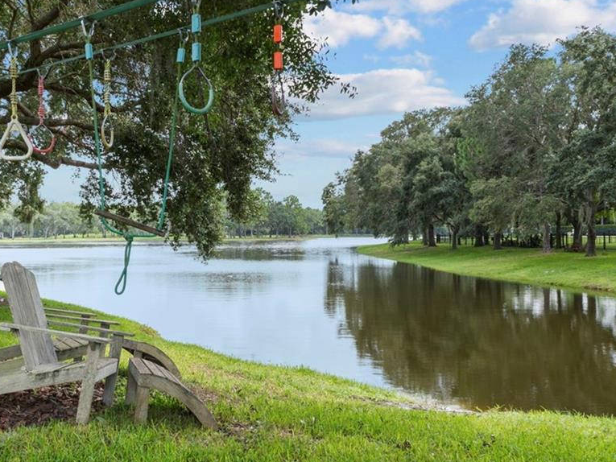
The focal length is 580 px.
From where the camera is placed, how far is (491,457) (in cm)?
384

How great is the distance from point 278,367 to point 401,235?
3677cm

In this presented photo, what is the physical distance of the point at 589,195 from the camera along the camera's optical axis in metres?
25.2

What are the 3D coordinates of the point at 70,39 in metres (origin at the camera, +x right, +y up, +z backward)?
(-4.17, 3.35, -9.50)

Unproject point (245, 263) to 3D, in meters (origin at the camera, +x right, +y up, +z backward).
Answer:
(-4.06, -1.98, -36.12)

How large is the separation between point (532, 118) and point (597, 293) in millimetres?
12522

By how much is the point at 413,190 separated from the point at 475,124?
23.9 ft

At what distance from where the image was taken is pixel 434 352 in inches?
448

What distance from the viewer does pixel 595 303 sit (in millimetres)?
18384

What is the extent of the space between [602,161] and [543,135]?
7.93 m

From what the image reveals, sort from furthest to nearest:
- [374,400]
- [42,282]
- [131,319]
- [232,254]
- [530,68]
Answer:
[232,254], [530,68], [42,282], [131,319], [374,400]

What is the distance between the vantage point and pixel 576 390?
900cm

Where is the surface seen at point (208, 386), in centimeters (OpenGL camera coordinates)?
(-98, -147, -549)

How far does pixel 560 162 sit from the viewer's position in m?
25.6

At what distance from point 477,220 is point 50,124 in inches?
1008

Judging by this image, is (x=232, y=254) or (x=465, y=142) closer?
(x=465, y=142)

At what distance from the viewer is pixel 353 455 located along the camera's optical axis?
3594 millimetres

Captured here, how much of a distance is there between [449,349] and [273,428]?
26.6ft

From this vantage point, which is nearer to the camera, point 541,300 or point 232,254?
point 541,300

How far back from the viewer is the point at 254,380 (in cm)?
692

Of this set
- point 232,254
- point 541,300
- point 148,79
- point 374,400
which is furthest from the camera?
point 232,254

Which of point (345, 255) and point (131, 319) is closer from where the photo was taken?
point (131, 319)

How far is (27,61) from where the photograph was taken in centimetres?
985
